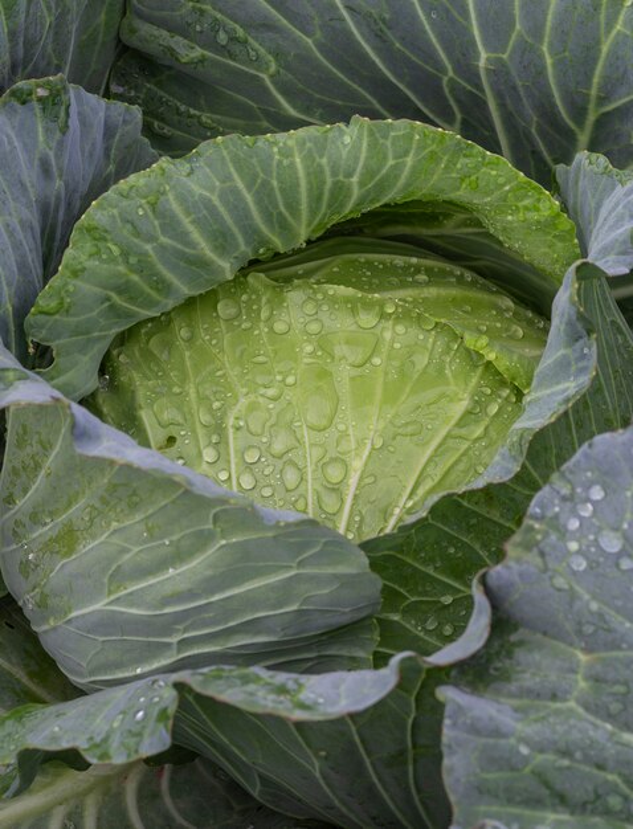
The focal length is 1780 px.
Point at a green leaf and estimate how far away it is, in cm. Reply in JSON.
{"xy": [266, 217], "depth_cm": 62.7}
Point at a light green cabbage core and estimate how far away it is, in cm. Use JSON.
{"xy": [330, 382], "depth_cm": 63.5}
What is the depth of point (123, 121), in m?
0.71
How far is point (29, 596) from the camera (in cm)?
62.5
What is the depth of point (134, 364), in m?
0.65
